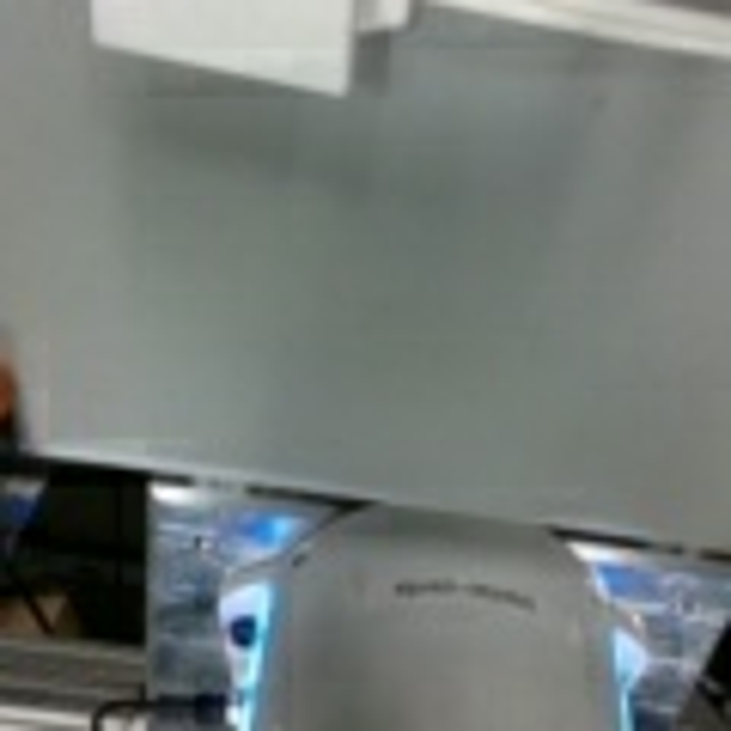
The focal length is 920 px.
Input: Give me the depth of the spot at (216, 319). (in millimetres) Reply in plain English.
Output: In camera coordinates, the spot at (216, 319) has a depth of 208 mm.
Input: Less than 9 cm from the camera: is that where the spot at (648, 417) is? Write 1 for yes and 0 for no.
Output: 0
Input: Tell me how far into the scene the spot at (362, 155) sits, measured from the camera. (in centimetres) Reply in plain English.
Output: Seen from the camera, the spot at (362, 155) lies at a depth of 18.5 cm.
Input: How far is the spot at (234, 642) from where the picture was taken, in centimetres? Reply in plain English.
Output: The depth of the spot at (234, 642) is 40.8 cm.
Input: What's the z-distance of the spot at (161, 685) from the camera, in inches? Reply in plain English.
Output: Relative to the camera, the spot at (161, 685) sits at a depth of 17.4 in.
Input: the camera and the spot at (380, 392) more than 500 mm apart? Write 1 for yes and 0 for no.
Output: 0
